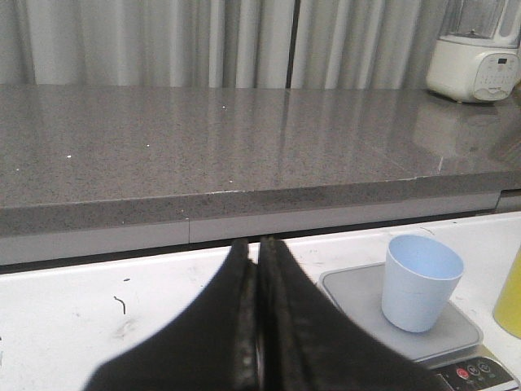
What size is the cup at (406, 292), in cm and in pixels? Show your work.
Real span ≈ 10.1 cm
Edge pixels: (391, 322), (435, 240)
Span in the image = √((435 - 391)² + (322 - 240)²) = 93 px
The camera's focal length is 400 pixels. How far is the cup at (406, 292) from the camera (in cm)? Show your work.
Distance from the camera = focal length · real span / span in the image = 400 · 10.1 / 93 = 43.4 cm
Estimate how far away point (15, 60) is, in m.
1.013
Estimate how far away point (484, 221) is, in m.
0.744
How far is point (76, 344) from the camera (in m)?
0.429
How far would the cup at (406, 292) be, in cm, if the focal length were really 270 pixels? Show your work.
Distance from the camera = focal length · real span / span in the image = 270 · 10.1 / 93 = 29.3 cm
